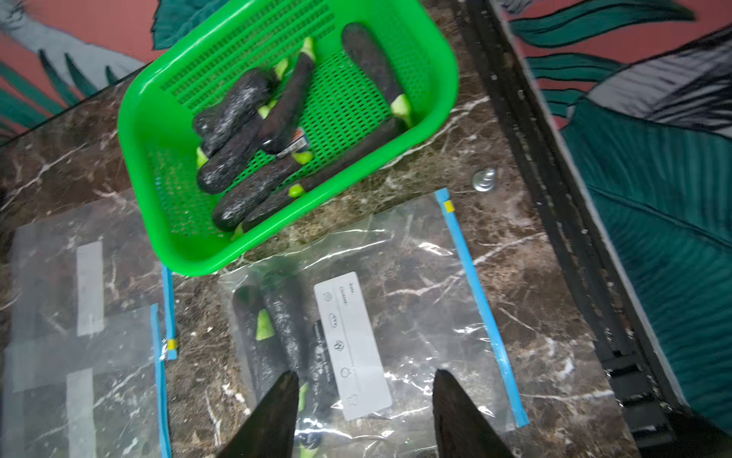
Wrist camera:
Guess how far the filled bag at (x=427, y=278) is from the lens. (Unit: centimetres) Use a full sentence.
The distance between the lens and the filled bag at (x=427, y=278) is 32cm.
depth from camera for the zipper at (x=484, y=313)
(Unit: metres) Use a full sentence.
From the viewpoint of this photo, the zipper at (x=484, y=313) is 0.30m away.
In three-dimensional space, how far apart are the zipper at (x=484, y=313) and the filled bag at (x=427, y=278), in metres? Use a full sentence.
The distance from the zipper at (x=484, y=313) to the filled bag at (x=427, y=278) is 0.07m.
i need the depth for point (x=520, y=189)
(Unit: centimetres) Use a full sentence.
Seen from the camera, point (x=520, y=189) lies at a depth of 32cm.
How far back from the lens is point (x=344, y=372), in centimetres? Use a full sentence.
In camera coordinates, point (x=344, y=372) has a depth of 29cm.
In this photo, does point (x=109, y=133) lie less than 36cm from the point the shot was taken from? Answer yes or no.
No.
